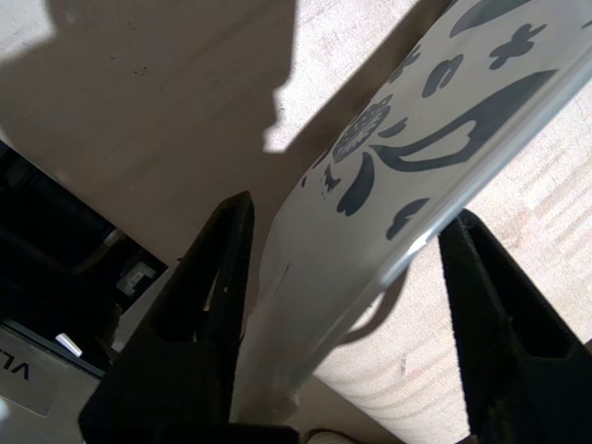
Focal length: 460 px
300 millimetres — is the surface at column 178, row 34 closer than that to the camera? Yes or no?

yes

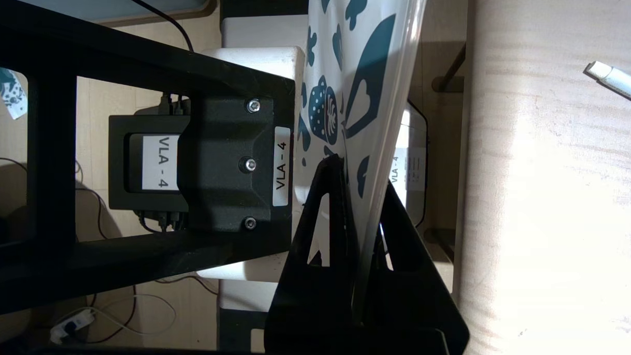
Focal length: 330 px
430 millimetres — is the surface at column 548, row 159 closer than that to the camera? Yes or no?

yes

